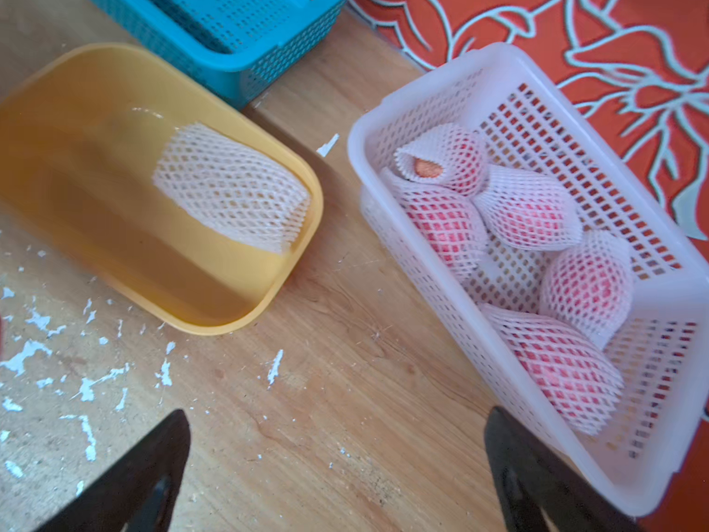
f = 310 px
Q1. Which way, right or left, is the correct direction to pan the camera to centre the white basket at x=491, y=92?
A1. right

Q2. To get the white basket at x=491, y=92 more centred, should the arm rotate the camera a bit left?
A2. no

